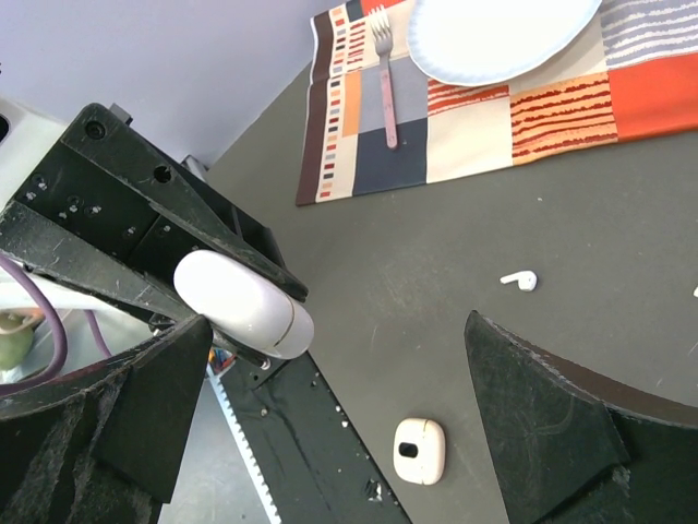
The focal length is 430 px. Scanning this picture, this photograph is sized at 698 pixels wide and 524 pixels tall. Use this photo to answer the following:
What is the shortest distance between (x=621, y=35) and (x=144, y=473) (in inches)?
20.72

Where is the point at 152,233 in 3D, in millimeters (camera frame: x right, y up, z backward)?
(-95, 16, -206)

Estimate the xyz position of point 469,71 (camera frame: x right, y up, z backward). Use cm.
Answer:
(12.9, 20.8, -45.5)

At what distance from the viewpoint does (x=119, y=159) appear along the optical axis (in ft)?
0.588

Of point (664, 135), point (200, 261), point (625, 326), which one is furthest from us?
point (664, 135)

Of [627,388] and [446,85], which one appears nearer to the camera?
[627,388]

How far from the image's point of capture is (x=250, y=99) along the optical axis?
0.686 metres

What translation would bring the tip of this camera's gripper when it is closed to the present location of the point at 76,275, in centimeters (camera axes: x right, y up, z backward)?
(-10.7, 1.6, -2.3)

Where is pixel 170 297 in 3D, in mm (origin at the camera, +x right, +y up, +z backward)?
(-71, -13, -169)

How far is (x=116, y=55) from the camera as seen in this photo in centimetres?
54.6

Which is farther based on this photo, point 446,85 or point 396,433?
point 446,85

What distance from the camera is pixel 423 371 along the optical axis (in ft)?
1.352

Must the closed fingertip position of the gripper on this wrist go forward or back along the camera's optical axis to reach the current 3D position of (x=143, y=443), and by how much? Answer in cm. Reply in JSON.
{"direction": "back", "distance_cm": 5.0}

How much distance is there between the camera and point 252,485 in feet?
1.494

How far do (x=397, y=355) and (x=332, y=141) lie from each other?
293 millimetres

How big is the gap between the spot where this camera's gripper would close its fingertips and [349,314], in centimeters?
32.2

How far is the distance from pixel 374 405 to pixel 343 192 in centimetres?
25.1

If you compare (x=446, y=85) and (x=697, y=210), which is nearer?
(x=697, y=210)

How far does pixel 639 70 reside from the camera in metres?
0.398

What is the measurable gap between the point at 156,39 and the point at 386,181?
1.191 ft

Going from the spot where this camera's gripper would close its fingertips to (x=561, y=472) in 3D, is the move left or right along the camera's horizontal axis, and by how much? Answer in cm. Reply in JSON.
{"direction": "right", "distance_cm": 4.6}

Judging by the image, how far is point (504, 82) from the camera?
46.3cm

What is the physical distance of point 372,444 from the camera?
0.413m

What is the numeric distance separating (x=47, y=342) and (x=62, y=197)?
2.215ft

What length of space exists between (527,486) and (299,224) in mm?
470

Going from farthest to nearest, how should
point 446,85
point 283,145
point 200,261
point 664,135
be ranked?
1. point 283,145
2. point 446,85
3. point 664,135
4. point 200,261

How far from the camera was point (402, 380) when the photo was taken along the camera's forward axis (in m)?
0.419
